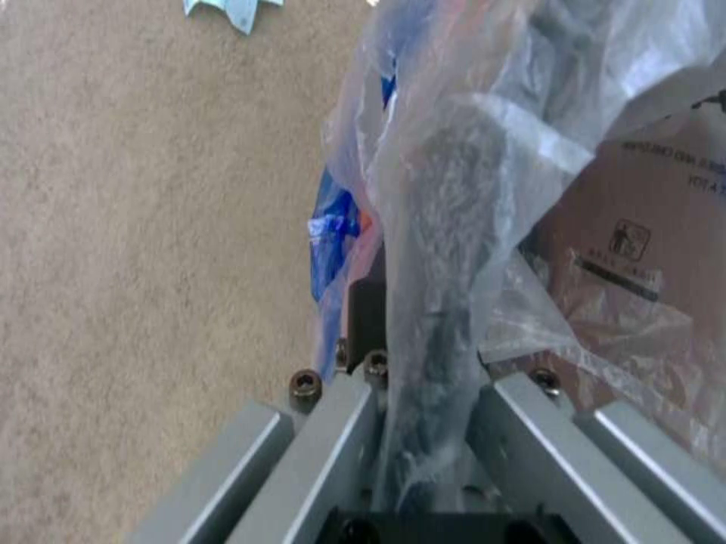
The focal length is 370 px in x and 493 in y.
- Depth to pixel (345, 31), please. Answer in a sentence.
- In this image, the depth of pixel (345, 31) is roughly 44.3 centimetres.
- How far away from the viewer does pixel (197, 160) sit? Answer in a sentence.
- The camera is separated from pixel (197, 160) by 41.1 centimetres.
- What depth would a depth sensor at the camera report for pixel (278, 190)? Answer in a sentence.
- By my estimate, pixel (278, 190) is 41.6 centimetres from the camera.
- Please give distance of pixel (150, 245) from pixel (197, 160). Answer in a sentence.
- Measured in 3D, the distance from pixel (150, 245) to pixel (197, 160) is 8.7 centimetres.
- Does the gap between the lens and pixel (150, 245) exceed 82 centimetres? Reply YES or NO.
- NO
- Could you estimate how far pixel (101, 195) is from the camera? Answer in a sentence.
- The distance from the camera to pixel (101, 195) comes out to 40.2 centimetres.
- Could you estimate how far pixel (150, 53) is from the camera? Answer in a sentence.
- By my estimate, pixel (150, 53) is 41.5 centimetres from the camera.
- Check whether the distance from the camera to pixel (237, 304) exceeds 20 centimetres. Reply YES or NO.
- YES
